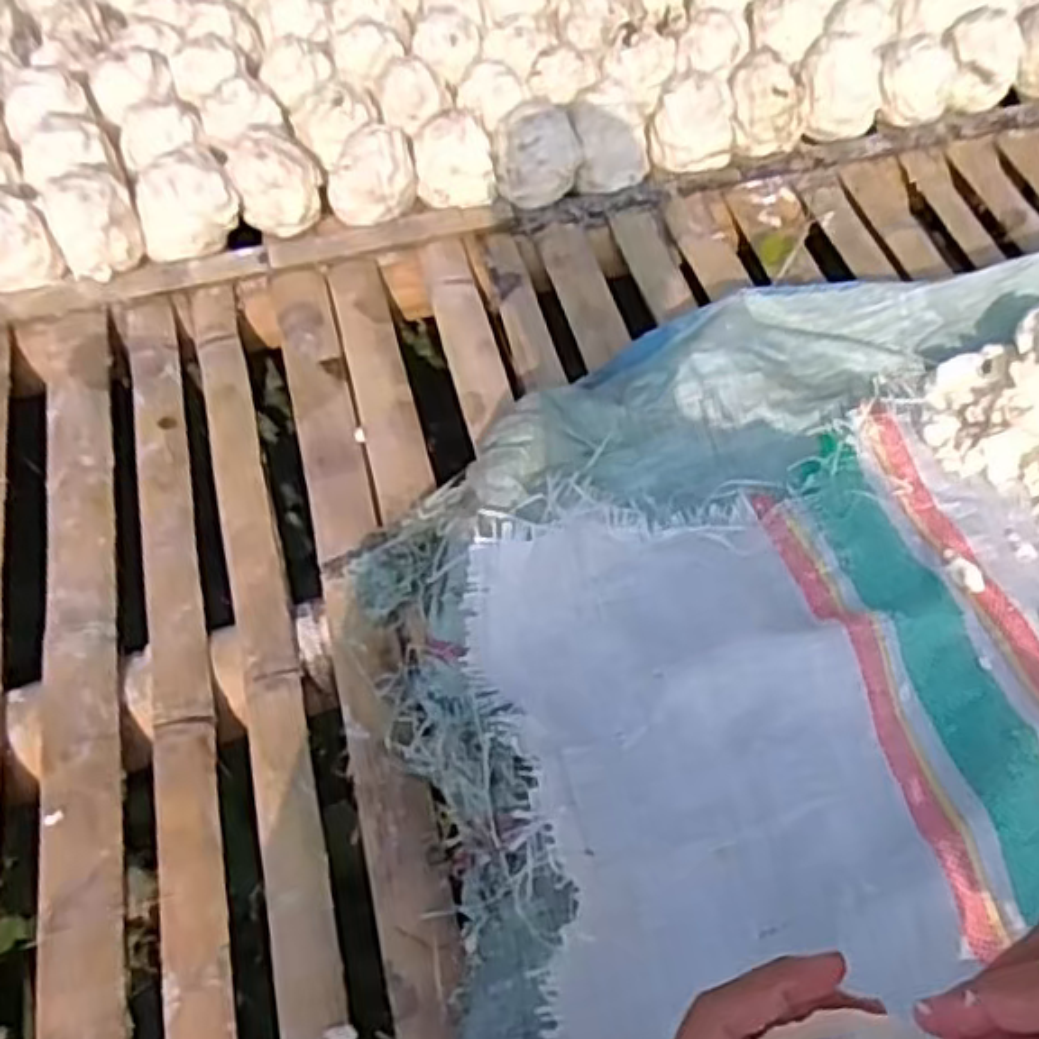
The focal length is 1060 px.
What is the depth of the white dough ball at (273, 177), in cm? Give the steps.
Endpoints: (273, 130), (273, 237)
Actual size ≈ 10.5 cm
Size in the image = 237 - 130 = 107 px
Distance from the camera = focal length * actual size / size in the image = 1060 * 10.5 / 107 = 104.0 cm
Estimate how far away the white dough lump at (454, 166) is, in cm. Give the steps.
Endpoints: (454, 110), (454, 209)
Actual size ≈ 9.9 cm
Size in the image = 209 - 110 = 99 px
Distance from the camera = focal length * actual size / size in the image = 1060 * 9.9 / 99 = 106.0 cm
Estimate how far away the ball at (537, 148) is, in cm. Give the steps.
Endpoints: (537, 100), (537, 210)
Actual size ≈ 11.0 cm
Size in the image = 210 - 100 = 110 px
Distance from the camera = focal length * actual size / size in the image = 1060 * 11.0 / 110 = 106.0 cm
